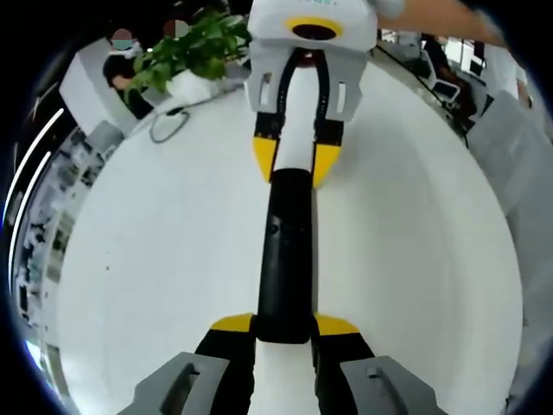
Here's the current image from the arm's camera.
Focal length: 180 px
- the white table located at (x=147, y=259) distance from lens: 18 centimetres.
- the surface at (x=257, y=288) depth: 14 centimetres.
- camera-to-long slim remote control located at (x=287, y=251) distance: 13 centimetres.
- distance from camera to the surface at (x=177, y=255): 17 centimetres.
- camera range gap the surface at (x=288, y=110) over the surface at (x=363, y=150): 8 centimetres.
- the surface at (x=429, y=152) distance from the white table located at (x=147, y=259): 39 centimetres.
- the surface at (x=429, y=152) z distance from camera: 17 centimetres.
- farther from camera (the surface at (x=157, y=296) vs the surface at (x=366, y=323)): The surface at (x=157, y=296).
